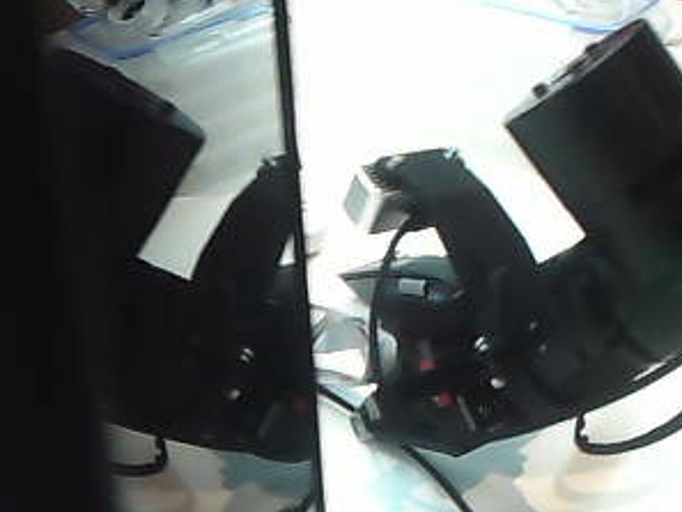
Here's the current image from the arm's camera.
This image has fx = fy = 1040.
how far away is the spot at x=377, y=65 from the camera in this shot
A: 331 cm
B: 79 cm
C: 162 cm

B: 79 cm

What's the length of the vector from the spot at x=377, y=65 to the spot at x=366, y=113?
A: 4 cm
B: 7 cm

A: 4 cm

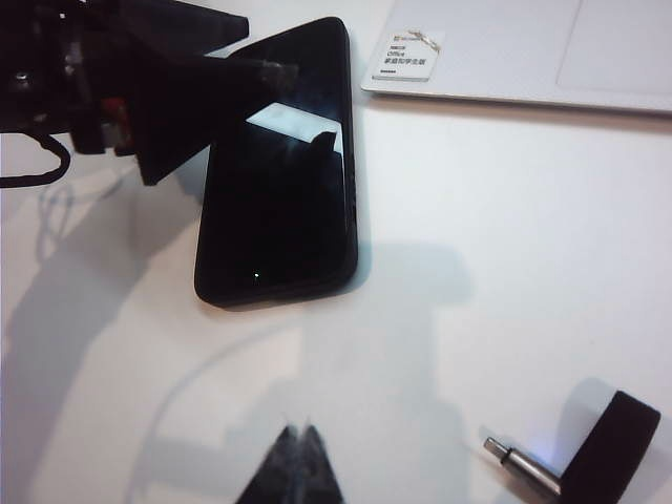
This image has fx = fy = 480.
how far away is the black strap at x=614, y=442 from the camera in this shot
A: 14 cm
B: 9 cm

A: 14 cm

What's the length of the vector from the spot at x=518, y=179 to the phone at x=278, y=201?
A: 8 cm
B: 11 cm

B: 11 cm

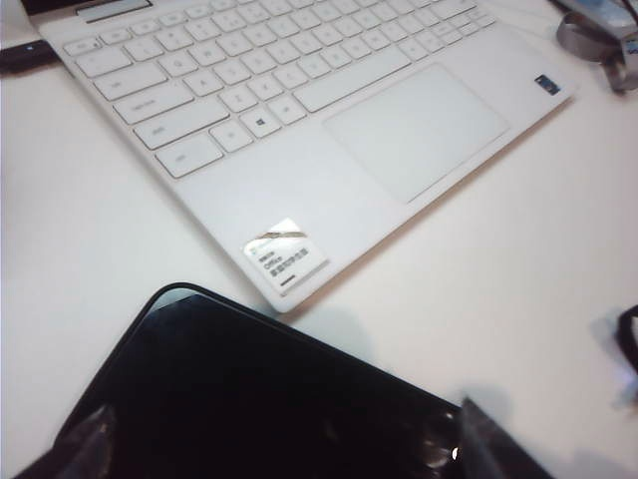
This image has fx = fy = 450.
how far away is the phone at x=270, y=400 from the camera in this shot
A: 34 cm
B: 17 cm

B: 17 cm

What's the length of the vector from the spot at x=488, y=345 to the phone at x=270, y=400?
A: 16 cm
B: 11 cm

B: 11 cm

